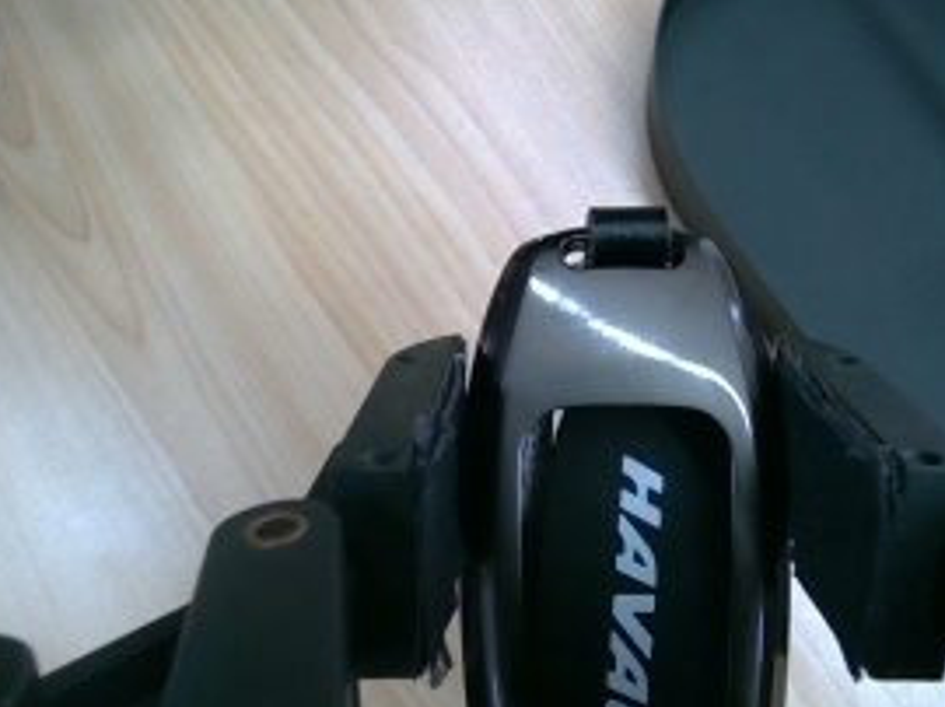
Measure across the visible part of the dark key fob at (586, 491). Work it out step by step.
True size ≈ 3.2 cm
Edge pixels: (467, 491), (761, 491)
Size in pixels = 761 - 467 = 294 px
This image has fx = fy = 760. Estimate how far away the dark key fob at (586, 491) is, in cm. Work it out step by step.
Distance from the camera = focal length · true size / size in pixels = 760 · 3.2 / 294 = 8.3 cm
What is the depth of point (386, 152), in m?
0.253
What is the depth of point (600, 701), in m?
0.081
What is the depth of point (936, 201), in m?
0.247
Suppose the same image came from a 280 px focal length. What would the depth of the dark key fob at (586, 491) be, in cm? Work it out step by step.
Distance from the camera = focal length · true size / size in pixels = 280 · 3.2 / 294 = 3.0 cm
